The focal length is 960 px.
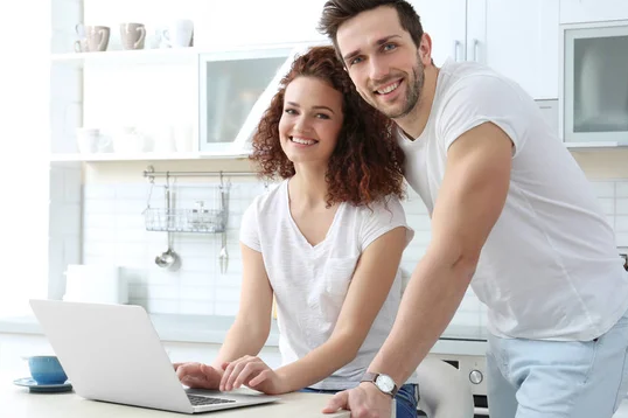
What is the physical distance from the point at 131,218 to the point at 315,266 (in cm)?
246

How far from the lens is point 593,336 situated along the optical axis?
1.80 meters

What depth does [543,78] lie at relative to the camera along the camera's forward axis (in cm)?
345

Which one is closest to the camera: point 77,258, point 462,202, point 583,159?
point 462,202

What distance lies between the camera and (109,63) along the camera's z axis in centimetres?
432

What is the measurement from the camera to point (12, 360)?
3.86m

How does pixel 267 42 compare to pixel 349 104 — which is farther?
pixel 267 42

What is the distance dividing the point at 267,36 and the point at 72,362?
2272 millimetres

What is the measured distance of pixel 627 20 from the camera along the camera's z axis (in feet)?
11.0

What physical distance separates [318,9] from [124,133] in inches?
39.5

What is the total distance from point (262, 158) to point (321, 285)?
17.4 inches

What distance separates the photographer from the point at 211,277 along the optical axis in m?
4.23

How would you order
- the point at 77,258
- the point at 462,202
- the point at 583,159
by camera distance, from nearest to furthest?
the point at 462,202 → the point at 583,159 → the point at 77,258

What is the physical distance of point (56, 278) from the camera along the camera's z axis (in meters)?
4.24

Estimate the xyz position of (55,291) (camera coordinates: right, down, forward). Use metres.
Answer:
(-1.13, 0.36, 4.21)

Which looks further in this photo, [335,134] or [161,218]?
[161,218]

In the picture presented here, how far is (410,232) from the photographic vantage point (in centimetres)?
209

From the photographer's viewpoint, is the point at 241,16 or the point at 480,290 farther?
the point at 241,16

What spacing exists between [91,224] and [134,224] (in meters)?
0.22

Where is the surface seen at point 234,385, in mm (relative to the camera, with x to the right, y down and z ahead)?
(-142, 314, 1705)

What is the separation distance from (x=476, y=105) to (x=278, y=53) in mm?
2154

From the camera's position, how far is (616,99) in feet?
11.0

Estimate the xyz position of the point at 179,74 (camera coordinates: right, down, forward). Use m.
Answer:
(-0.60, -0.60, 4.29)
